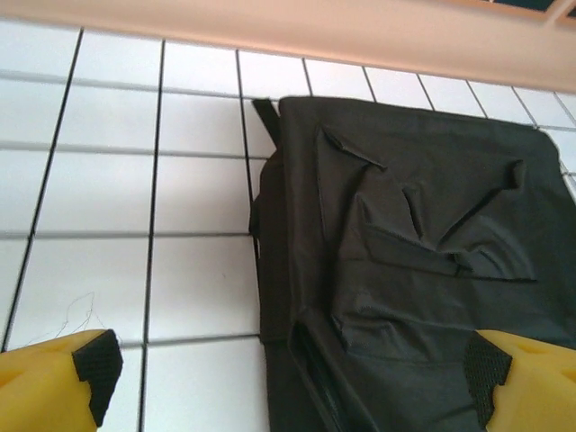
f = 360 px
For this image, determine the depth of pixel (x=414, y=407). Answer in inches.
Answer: ~8.4 in
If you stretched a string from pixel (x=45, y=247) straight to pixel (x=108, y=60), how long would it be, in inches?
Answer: ~10.2 in
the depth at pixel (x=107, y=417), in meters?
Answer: ~0.257 m
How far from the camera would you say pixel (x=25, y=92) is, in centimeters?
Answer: ~38.6 cm
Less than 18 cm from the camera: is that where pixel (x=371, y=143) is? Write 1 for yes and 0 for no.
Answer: 0
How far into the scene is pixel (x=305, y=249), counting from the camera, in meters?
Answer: ~0.244 m
